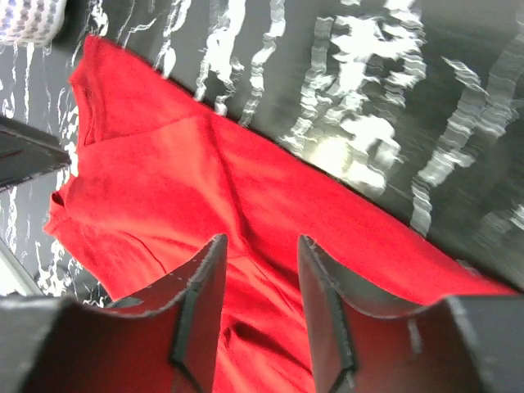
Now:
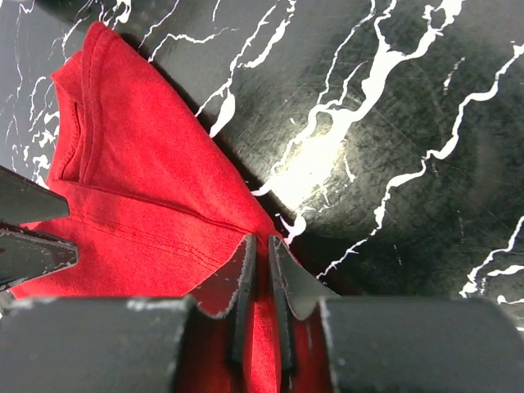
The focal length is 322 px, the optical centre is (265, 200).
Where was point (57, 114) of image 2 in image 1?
[75, 109]
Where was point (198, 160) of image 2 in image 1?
[157, 89]
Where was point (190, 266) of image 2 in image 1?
[167, 160]
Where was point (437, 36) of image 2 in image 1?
out of view
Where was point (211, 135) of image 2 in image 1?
[165, 77]
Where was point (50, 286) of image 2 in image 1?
[84, 205]
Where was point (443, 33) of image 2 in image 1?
out of view
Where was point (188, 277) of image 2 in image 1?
[168, 168]
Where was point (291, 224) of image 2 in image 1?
[218, 110]
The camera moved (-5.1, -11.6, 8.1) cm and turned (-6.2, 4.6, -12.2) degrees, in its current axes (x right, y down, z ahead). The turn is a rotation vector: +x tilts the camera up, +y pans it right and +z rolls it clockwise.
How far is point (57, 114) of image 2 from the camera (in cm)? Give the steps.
In image 1: (75, 109)
Lens distortion: small
Without the rotation = (75, 109) rotated by (6.2, -4.6, 12.2) degrees = (59, 19)
Shift in y = 19 − 114 = -95 px
Pixels from centre = 19 − 200 = -181 px
Depth = (focal length × move down − pixels from centre × move ahead) ÷ shift = (322 × (-11.6) − (-181) × 8.1) ÷ (-95) = (-3735.2 − (-1466.1)) ÷ (-95) = -2269.1 ÷ (-95) = 23.9 cm
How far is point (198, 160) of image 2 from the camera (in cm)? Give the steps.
In image 1: (157, 89)
Lens distortion: small
Without the rotation = (157, 89) rotated by (6.2, -4.6, 12.2) degrees = (154, 19)
Shift in y = 19 − 160 = -141 px
Pixels from centre = 19 − 200 = -181 px
Depth = (focal length × move down − pixels from centre × move ahead) ÷ shift = (322 × (-11.6) − (-181) × 8.1) ÷ (-141) = (-3735.2 − (-1466.1)) ÷ (-141) = -2269.1 ÷ (-141) = 16.1 cm
